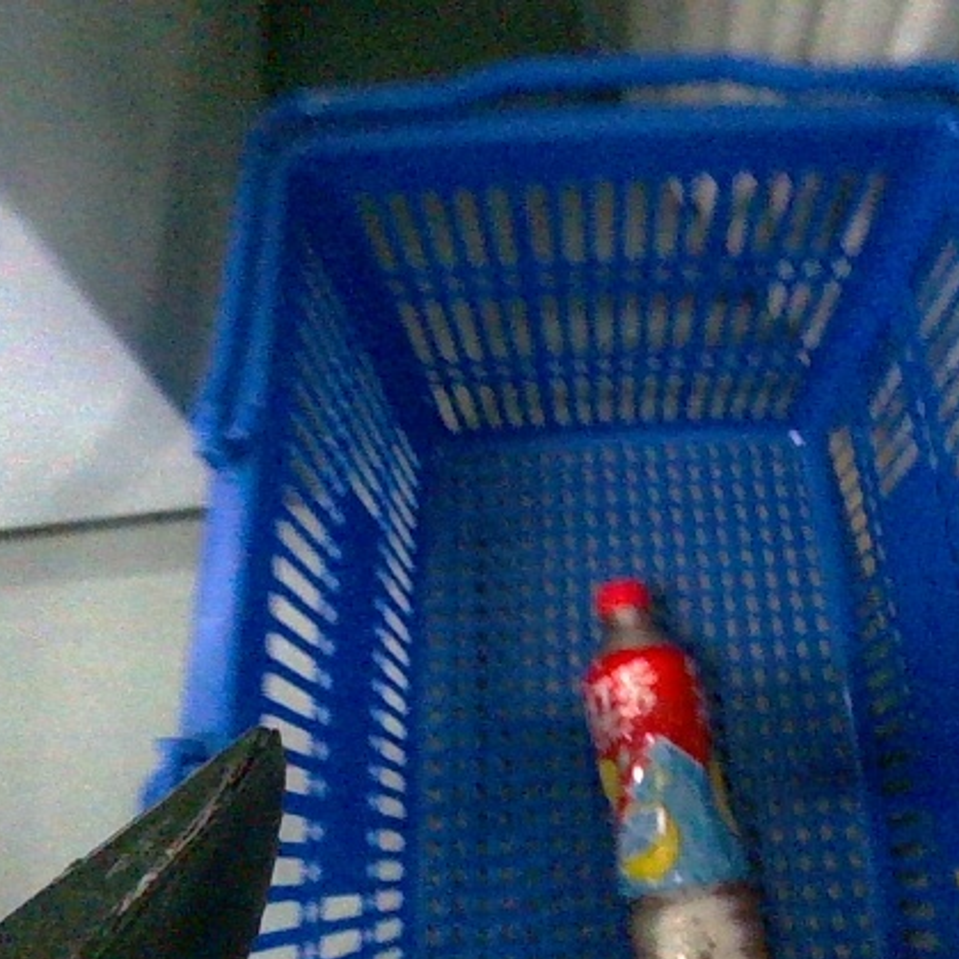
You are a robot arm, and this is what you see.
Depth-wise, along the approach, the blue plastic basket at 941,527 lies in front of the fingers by 0.293 meters.
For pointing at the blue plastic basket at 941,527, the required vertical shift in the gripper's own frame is down.
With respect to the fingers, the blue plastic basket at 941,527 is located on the right.
